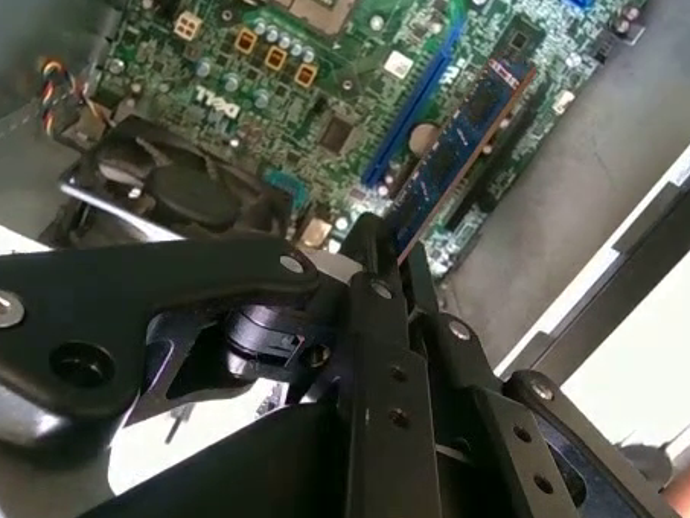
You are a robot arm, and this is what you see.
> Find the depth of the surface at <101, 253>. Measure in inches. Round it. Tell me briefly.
Looking through the camera, the surface at <101, 253> is about 4 inches away.
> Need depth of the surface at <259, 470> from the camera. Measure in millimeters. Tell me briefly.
The depth of the surface at <259, 470> is 73 millimeters.
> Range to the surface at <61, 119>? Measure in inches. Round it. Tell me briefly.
The range from the camera to the surface at <61, 119> is 12 inches.
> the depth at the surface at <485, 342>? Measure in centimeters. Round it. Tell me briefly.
The camera sees the surface at <485, 342> at a depth of 33 centimeters.
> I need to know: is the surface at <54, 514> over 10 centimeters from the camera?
No
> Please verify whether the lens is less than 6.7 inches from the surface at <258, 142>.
No
